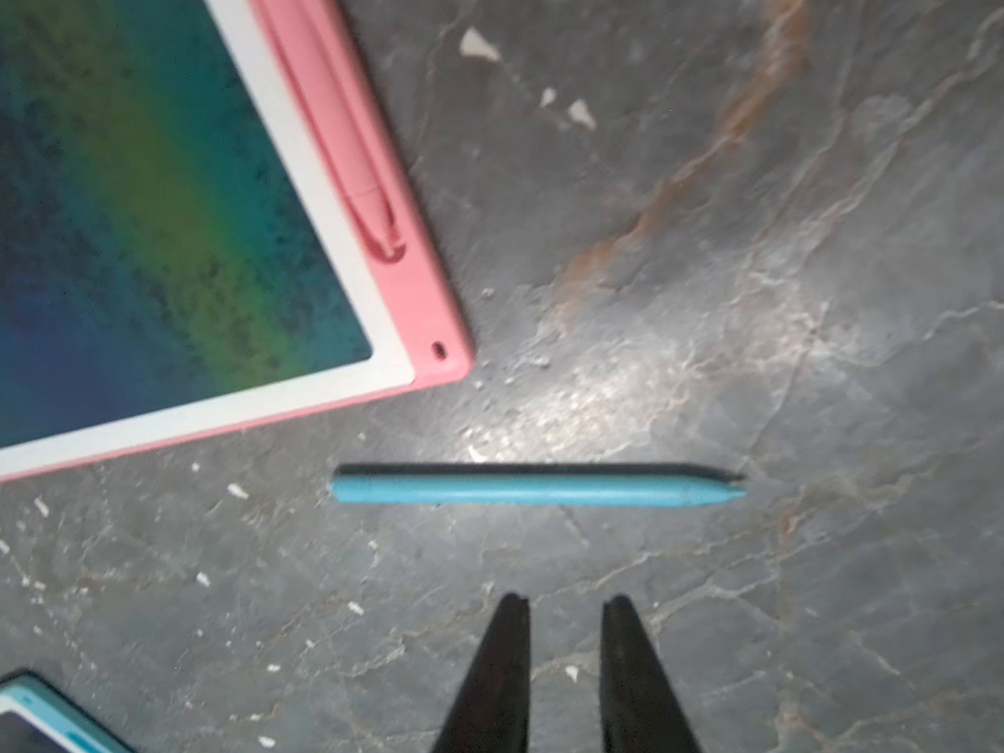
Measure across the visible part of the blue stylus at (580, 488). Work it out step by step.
Physical size ≈ 12.1 cm
Edges: (330, 486), (743, 490)
Size in the image = √((743 - 330)² + (490 - 486)²) = 413 px
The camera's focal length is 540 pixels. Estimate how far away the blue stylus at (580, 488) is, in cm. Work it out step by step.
Distance = focal length · physical size / size in the image = 540 · 12.1 / 413 = 15.8 cm
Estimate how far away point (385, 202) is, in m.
0.124
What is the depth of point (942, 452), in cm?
13.4
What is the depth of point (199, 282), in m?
0.142
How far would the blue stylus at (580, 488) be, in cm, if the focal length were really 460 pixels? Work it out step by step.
Distance = focal length · physical size / size in the image = 460 · 12.1 / 413 = 13.5 cm
